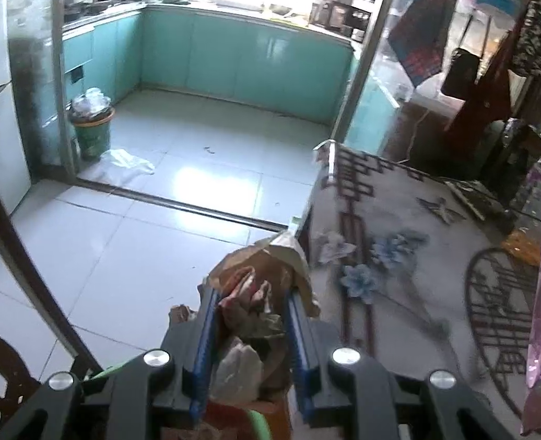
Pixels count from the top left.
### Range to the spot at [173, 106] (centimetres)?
Close to 231.6 centimetres.

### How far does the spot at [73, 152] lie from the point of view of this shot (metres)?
Somewhere near 1.445 metres.

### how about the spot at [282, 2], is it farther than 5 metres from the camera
No

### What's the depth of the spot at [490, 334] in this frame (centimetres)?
The camera is 39.7 centimetres from the spot at [490, 334].

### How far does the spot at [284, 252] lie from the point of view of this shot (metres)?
Roughly 0.125 metres from the viewpoint.

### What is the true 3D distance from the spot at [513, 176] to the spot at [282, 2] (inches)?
Close to 91.6 inches.

